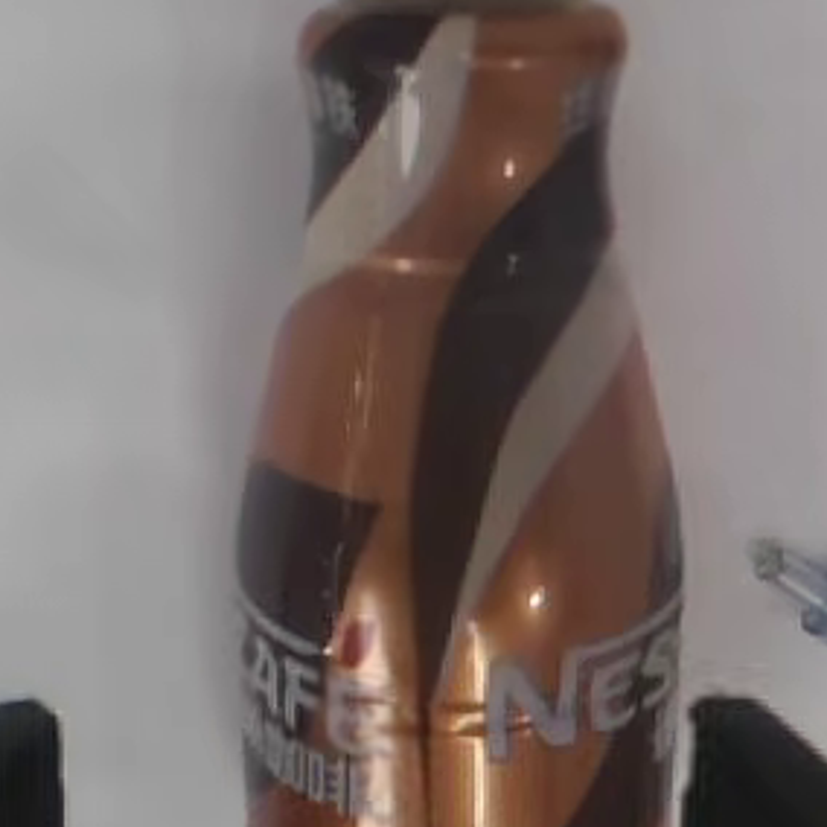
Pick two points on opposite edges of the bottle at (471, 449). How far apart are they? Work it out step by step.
True span ≈ 4.9 cm
Edge pixels: (257, 449), (665, 449)
Span in pixels = 665 - 257 = 408 px
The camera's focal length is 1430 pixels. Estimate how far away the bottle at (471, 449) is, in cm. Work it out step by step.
Depth = focal length · true span / span in pixels = 1430 · 4.9 / 408 = 17.2 cm
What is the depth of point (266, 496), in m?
0.173
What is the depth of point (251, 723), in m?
0.183
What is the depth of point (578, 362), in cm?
16.0
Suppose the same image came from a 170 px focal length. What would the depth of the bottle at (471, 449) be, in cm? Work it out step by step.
Depth = focal length · true span / span in pixels = 170 · 4.9 / 408 = 2.0 cm
